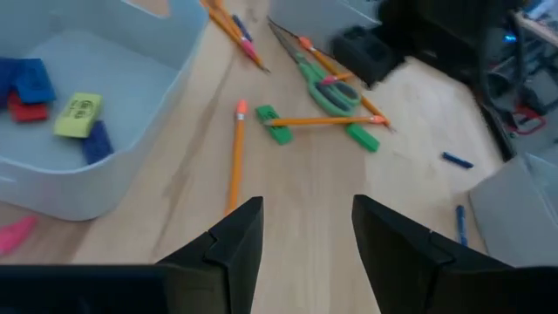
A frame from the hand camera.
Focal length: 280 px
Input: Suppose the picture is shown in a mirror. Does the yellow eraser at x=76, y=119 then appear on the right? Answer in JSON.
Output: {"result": "yes"}
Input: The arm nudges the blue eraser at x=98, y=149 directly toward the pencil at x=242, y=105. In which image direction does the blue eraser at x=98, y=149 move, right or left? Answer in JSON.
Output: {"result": "right"}
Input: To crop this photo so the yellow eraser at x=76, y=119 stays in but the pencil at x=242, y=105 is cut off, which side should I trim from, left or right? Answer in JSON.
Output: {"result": "right"}
